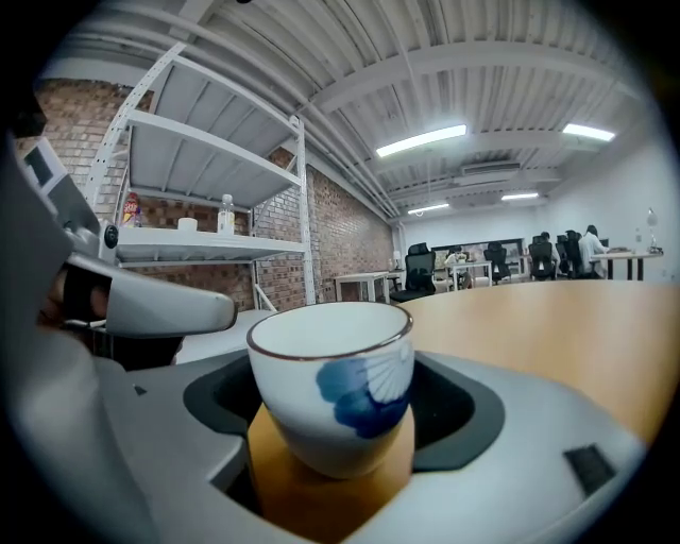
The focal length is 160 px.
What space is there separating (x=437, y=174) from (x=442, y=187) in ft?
1.093

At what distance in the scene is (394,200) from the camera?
3.739 meters

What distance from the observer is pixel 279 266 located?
1408 mm

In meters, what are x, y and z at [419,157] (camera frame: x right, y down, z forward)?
(1.280, -1.851, 2.116)

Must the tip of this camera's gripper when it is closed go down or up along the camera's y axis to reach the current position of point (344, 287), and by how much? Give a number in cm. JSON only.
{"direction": "down", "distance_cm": 17.1}

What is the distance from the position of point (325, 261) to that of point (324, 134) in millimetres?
1688

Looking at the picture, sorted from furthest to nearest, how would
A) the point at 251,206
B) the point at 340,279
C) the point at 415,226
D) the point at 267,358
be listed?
1. the point at 415,226
2. the point at 340,279
3. the point at 251,206
4. the point at 267,358

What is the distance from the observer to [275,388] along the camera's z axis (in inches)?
2.53

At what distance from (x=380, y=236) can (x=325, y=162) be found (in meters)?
2.442

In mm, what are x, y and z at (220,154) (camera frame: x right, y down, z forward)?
(-500, -494, 489)

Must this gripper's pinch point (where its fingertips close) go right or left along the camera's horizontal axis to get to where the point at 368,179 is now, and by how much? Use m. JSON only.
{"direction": "right", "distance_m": 0.534}

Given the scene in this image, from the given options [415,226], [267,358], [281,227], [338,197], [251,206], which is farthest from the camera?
[415,226]

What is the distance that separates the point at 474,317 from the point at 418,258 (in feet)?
6.563

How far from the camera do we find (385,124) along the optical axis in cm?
170.5

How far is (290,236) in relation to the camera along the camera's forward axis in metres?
1.544

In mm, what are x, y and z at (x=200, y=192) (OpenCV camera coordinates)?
(-859, -489, 742)

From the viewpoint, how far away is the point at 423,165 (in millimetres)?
2620

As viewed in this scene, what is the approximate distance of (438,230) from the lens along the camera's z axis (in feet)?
13.229

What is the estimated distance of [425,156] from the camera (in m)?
2.055

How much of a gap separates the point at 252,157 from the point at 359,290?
2435 mm

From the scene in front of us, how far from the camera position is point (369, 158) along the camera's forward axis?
2498 mm

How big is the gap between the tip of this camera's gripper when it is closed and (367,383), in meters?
0.049

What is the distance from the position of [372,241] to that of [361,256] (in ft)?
2.379

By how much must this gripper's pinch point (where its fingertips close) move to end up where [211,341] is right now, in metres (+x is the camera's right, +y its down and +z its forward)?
(-0.547, 0.248, 0.449)

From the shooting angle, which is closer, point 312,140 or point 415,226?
point 312,140

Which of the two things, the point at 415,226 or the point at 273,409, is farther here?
the point at 415,226

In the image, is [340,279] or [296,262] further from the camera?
[340,279]
